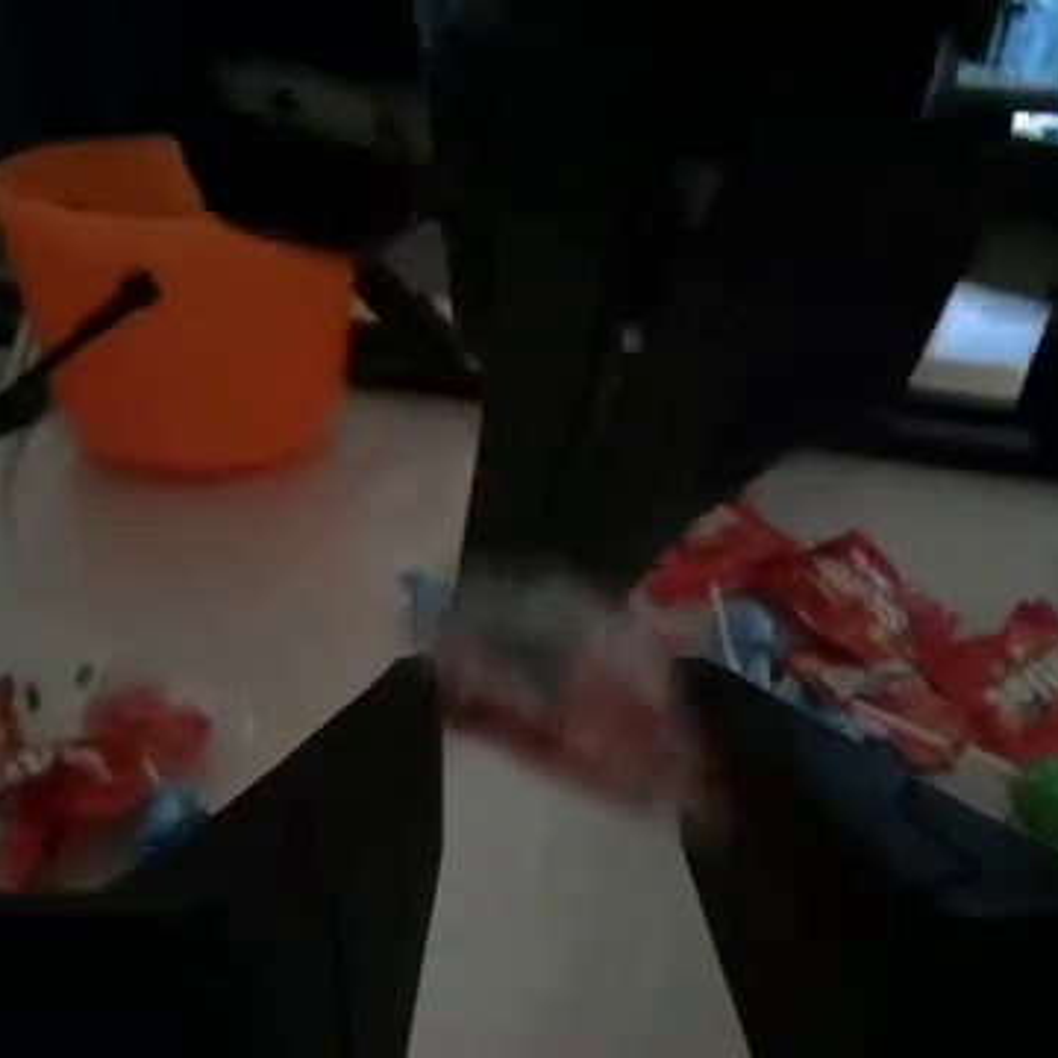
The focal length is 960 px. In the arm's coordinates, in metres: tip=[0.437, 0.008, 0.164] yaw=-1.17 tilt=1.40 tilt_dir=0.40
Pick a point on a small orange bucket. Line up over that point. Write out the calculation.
Small orange bucket: pixel (201, 395)
Spot straight below the gripper: (565, 697)
Gap right in the image ~ -0.138 m
Gap up in the image ~ 0.336 m
Image right, in the arm's axes = (cos(yaw), sin(yaw)) = (cos(-1.17), sin(-1.17)) = (0.390, -0.921)
Image up, in the arm's axes = (-sin(yaw), cos(yaw)) = (0.921, 0.390)
Move = gap right * image right + gap up * image up = -0.138 * (0.390, -0.921) + 0.336 * (0.921, 0.390) = (0.256, 0.258) m
New position = tip + move = (0.437, 0.008) + (0.256, 0.258) = (0.693, 0.266) m
Distance to move = sqrt(0.256**2 + 0.258**2) = 0.363 m
Lined up before moving (within 0.02 m)? 0.363 >= 0.02, so no
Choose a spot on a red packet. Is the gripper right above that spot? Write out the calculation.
Red packet: pixel (1047, 700)
Spot straight below the gripper: (565, 697)
Gap right in the image ~ 0.206 m
Gap up in the image ~ 0.190 m
Image right, in the arm's axes = (cos(yaw), sin(yaw)) = (cos(-1.17), sin(-1.17)) = (0.390, -0.921)
Image up, in the arm's axes = (-sin(yaw), cos(yaw)) = (0.921, 0.390)
Move = gap right * image right + gap up * image up = 0.206 * (0.390, -0.921) + 0.190 * (0.921, 0.390) = (0.255, -0.116) m
New position = tip + move = (0.437, 0.008) + (0.255, -0.116) = (0.692, -0.108) m
Distance to move = sqrt(0.255**2 + (-0.116)**2) = 0.280 m
Lined up (within 0.02 m)? 0.280 >= 0.02, so no
